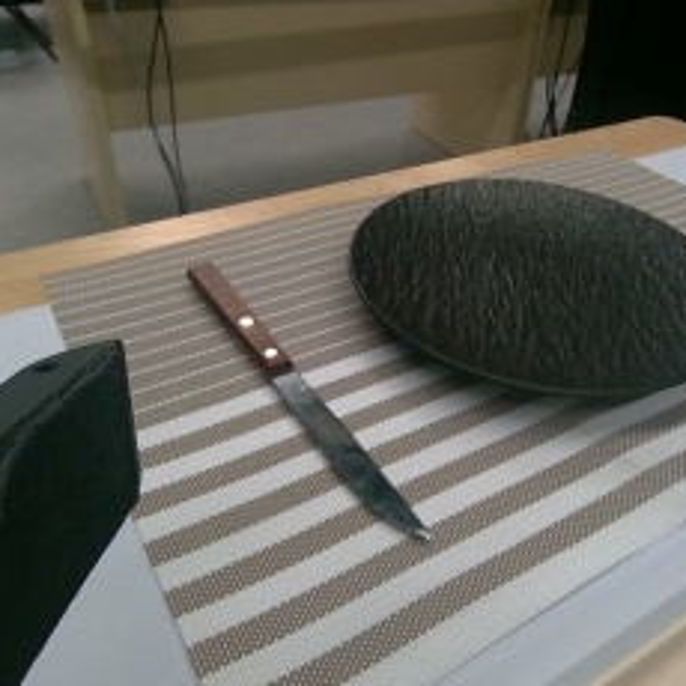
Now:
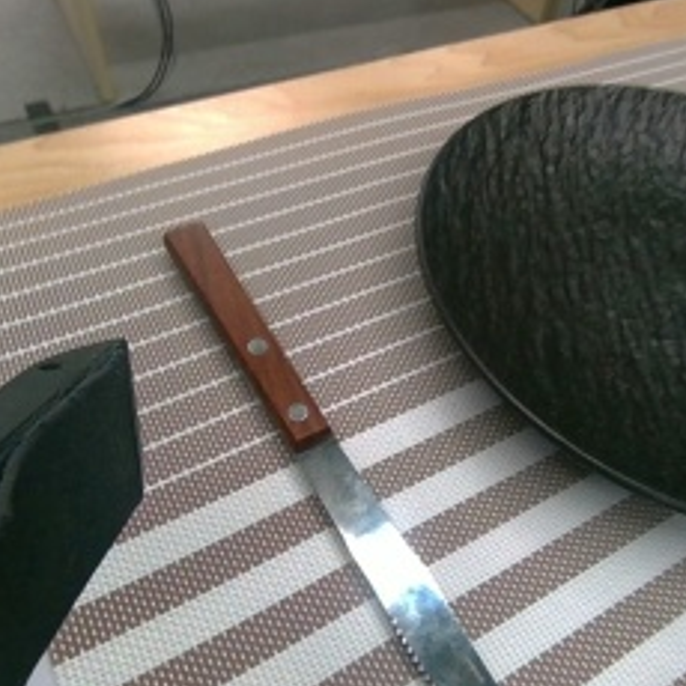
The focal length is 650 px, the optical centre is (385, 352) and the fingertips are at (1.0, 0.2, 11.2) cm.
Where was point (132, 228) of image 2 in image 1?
[166, 271]
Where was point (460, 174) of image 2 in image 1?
[381, 230]
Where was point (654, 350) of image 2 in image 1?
[507, 319]
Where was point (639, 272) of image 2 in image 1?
[502, 281]
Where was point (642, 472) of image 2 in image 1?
[505, 374]
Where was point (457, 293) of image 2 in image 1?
[373, 289]
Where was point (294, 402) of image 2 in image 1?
[269, 347]
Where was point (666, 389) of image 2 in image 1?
[513, 337]
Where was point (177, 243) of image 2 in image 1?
[196, 273]
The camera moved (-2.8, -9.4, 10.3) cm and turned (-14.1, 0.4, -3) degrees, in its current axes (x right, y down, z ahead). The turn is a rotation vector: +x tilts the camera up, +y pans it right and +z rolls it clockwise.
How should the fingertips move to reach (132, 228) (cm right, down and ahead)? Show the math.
Same point in image 1: (166, 271)
Lens distortion: small
Corrected for the turn = (166, 271) rotated by (14.1, -0.4, 3) degrees = (155, 87)
Shift in y = 87 − 228 = -141 px
Pixels from centre = 87 − 352 = -265 px
Depth = (focal length × move down − pixels from centre × move ahead) ÷ shift = (650 × (-9.4) − (-265) × 10.3) ÷ (-141) = (-6110 − (-2729.5)) ÷ (-141) = -3380.5 ÷ (-141) = 24.0 cm
Right of the camera = (x − centre x) × depth ÷ focal length = (132 − 385) × 24.0 ÷ 650 = -9.3 cm
Down from the camera = (y − centre y) × depth ÷ focal length = (228 − 352) × 24.0 ÷ 650 = -4.6 cm
From the fingertips = (right, down, depth) − fingertips = (-9.3, -4.6, 24.0) − (1.0, 0.2, 11.2) = (-10.3, -4.8, 12.8) cm
Between the fingers? no
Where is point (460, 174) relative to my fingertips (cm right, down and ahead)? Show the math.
Same point in image 1: (381, 230)
Lens distortion: small
Corrected for the turn = (381, 230) rotated by (14.1, -0.4, 3) degrees = (387, 53)
Shift in y = 53 − 174 = -121 px
Pixels from centre = 53 − 352 = -299 px
Depth = (focal length × move down − pixels from centre × move ahead) ÷ shift = (650 × (-9.4) − (-299) × 10.3) ÷ (-121) = (-6110 − (-3079.7)) ÷ (-121) = -3030.3 ÷ (-121) = 25.0 cm
Right of the camera = (x − centre x) × depth ÷ focal length = (460 − 385) × 25.0 ÷ 650 = 2.9 cm
Down from the camera = (y − centre y) × depth ÷ focal length = (174 − 352) × 25.0 ÷ 650 = -6.8 cm
From the fingertips = (right, down, depth) − fingertips = (2.9, -6.8, 25.0) − (1.0, 0.2, 11.2) = (1.9, -7.0, 13.8) cm
Between the fingers? no
